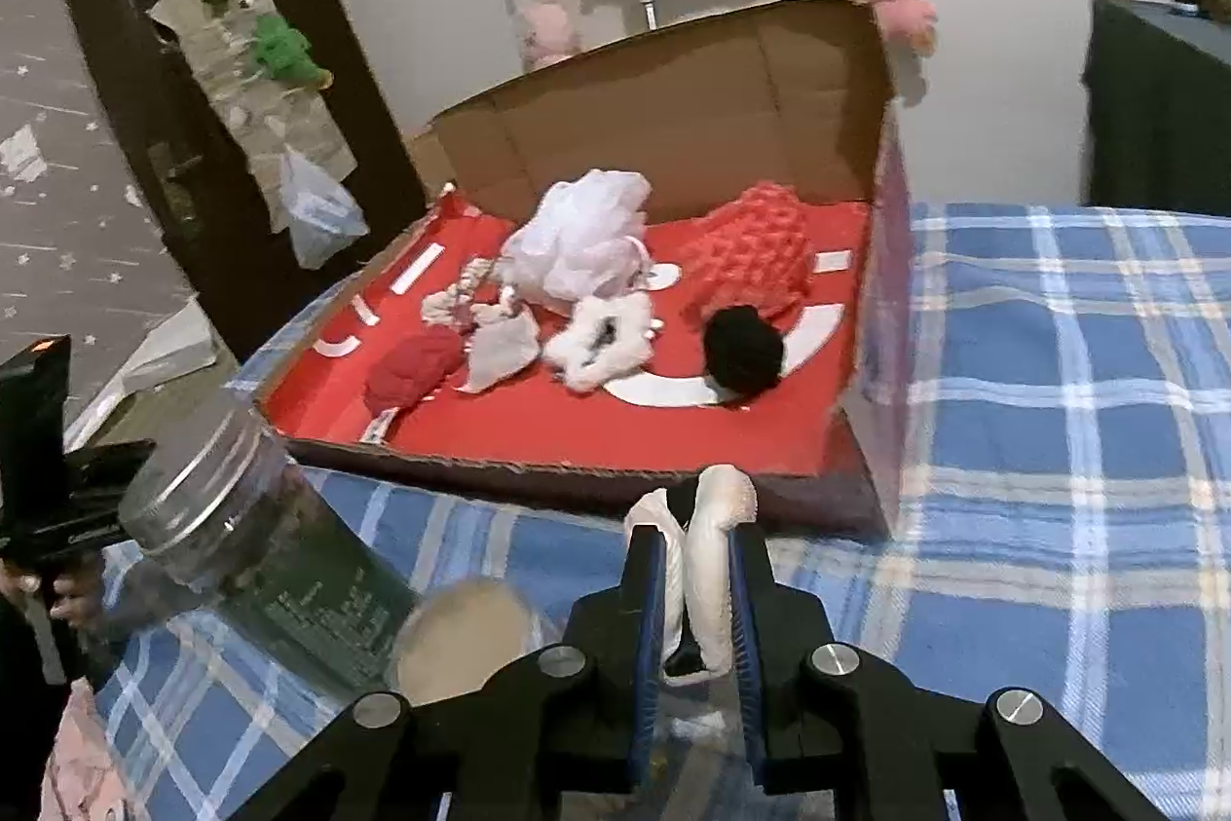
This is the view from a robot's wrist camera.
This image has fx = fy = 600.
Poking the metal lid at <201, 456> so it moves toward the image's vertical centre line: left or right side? left
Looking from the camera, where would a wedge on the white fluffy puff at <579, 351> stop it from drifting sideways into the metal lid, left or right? left
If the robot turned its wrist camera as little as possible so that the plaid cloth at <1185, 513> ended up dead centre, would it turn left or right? right
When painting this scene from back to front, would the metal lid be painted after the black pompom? yes
